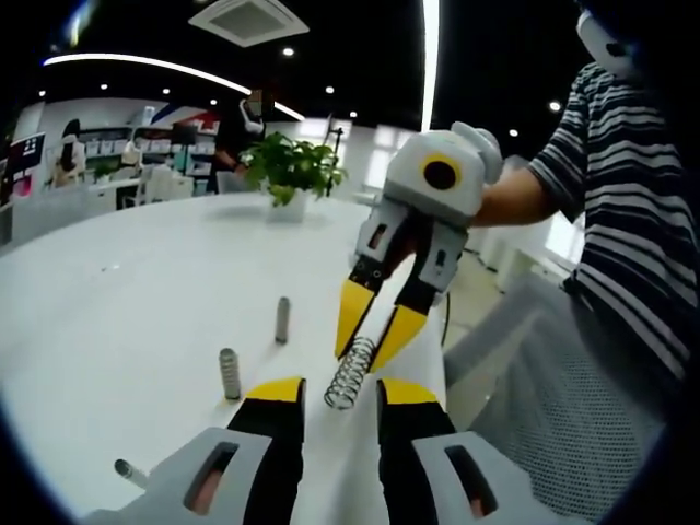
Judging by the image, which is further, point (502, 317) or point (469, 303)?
point (469, 303)

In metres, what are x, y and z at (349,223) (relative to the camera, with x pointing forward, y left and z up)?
(1.003, -0.007, 0.203)

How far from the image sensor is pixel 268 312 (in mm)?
302

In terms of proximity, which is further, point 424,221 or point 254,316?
point 254,316

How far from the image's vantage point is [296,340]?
0.866 ft

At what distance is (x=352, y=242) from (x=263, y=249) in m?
0.307

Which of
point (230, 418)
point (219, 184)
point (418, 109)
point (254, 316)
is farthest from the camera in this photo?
point (418, 109)

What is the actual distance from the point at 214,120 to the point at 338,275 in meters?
5.539

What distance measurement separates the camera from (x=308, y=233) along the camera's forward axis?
72.0 centimetres

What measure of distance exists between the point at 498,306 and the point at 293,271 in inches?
14.02

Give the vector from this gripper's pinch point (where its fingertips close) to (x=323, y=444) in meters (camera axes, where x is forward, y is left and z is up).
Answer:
(0.032, 0.023, -0.083)

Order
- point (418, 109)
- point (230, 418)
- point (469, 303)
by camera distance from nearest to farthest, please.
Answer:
point (230, 418), point (469, 303), point (418, 109)

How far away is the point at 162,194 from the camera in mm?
1856

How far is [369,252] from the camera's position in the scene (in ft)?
0.534

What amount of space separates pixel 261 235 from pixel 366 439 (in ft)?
1.865

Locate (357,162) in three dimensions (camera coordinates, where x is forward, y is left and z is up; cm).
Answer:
(447.4, -19.4, 224.5)

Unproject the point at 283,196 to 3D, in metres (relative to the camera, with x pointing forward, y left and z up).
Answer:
(0.742, 0.218, 0.251)

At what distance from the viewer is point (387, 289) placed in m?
0.454

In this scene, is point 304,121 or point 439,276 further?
point 304,121

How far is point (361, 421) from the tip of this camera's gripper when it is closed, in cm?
10.0

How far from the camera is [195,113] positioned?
3.290 m

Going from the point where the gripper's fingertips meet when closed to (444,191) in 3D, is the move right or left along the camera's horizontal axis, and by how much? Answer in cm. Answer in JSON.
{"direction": "right", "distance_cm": 6.6}

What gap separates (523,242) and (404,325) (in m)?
4.201

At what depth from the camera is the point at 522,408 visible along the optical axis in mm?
156

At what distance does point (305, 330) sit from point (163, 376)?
184 millimetres

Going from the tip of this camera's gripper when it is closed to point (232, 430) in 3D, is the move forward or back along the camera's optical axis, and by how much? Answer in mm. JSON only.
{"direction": "back", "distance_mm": 59}

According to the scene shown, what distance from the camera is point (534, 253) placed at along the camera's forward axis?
281.1 centimetres
